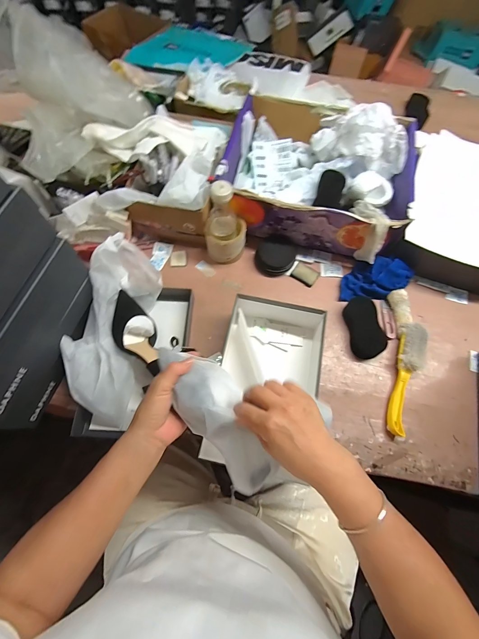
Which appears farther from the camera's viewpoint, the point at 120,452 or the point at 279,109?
the point at 279,109

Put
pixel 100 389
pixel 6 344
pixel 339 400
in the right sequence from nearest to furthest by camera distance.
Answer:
pixel 6 344, pixel 100 389, pixel 339 400

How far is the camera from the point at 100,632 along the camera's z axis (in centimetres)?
21.3

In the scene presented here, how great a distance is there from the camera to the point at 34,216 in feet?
1.40

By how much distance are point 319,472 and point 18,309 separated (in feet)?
1.54

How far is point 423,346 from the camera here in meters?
0.57

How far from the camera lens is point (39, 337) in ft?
1.57

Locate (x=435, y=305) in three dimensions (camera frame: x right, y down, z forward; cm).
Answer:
(44.7, -3.2, 64.8)

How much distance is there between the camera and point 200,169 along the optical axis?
0.60 m

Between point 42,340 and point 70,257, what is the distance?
0.15m

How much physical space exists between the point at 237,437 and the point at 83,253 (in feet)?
1.71

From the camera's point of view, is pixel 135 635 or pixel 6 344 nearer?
pixel 135 635

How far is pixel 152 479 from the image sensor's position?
1.647ft

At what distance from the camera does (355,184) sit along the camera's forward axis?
649 mm

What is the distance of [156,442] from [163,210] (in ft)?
1.61

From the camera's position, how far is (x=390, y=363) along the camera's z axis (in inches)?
23.21

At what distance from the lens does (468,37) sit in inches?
69.19

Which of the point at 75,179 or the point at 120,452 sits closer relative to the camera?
the point at 120,452

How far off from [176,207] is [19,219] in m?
0.29

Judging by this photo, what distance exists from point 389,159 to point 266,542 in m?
0.79

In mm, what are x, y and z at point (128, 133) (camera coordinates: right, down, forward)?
(-241, -404, 619)

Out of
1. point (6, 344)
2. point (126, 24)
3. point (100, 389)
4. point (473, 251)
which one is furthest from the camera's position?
point (126, 24)

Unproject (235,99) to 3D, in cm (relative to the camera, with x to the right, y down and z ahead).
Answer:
(-1.0, -59.7, 77.2)
